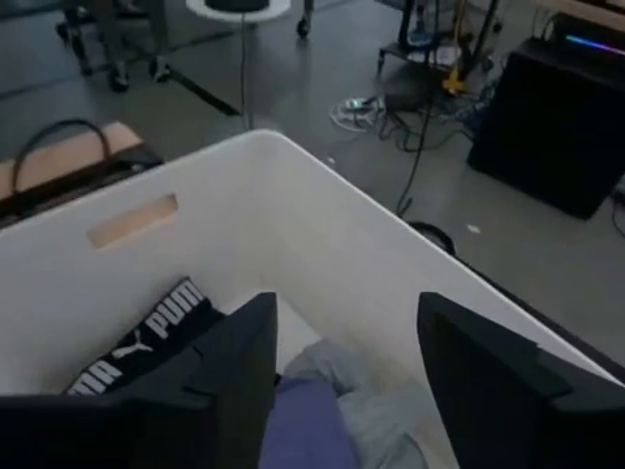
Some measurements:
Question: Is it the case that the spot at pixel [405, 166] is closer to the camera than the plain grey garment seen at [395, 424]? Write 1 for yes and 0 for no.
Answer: 0

